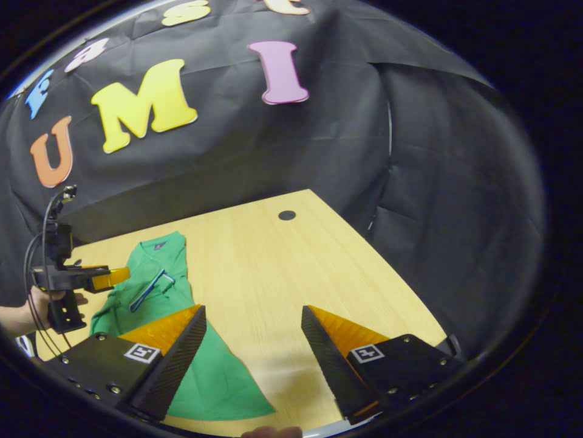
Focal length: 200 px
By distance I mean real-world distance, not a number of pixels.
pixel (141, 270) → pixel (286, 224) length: 41.4 cm
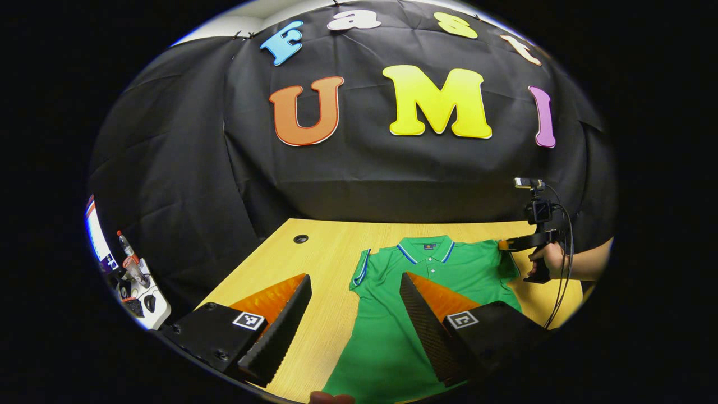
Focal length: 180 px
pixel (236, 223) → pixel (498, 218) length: 110.6 cm
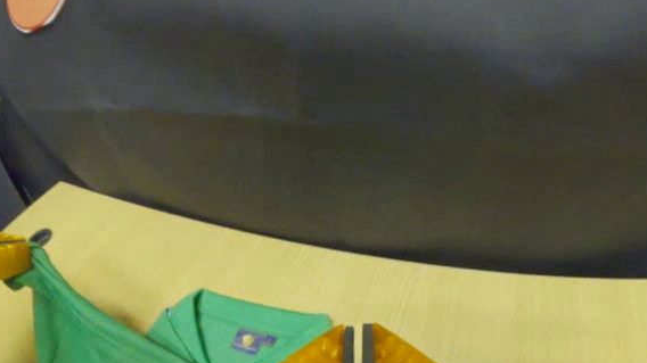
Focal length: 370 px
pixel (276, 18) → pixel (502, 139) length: 20.5 cm
